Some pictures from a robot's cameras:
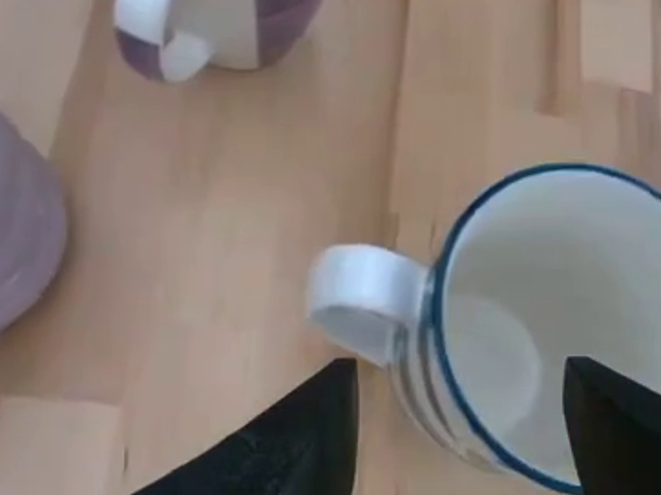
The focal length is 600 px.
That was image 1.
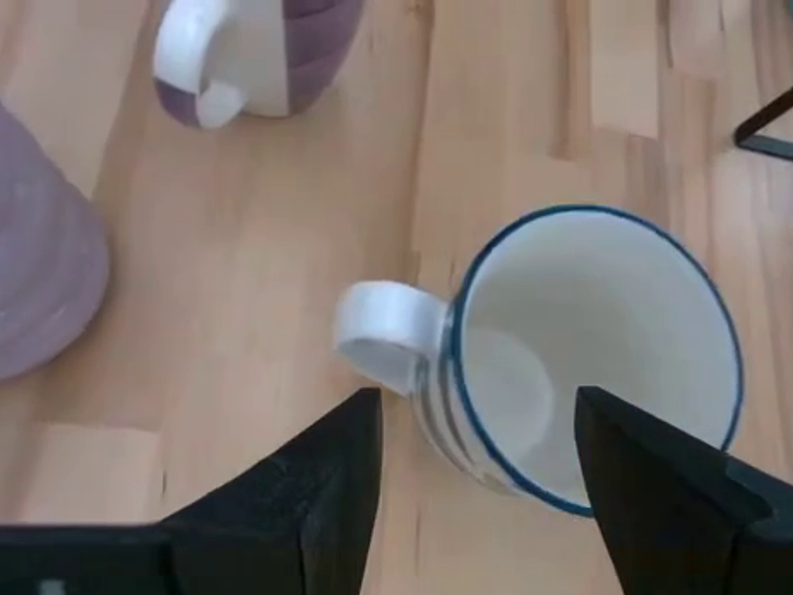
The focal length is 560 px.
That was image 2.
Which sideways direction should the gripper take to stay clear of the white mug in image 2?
right

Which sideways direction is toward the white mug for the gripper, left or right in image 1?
left

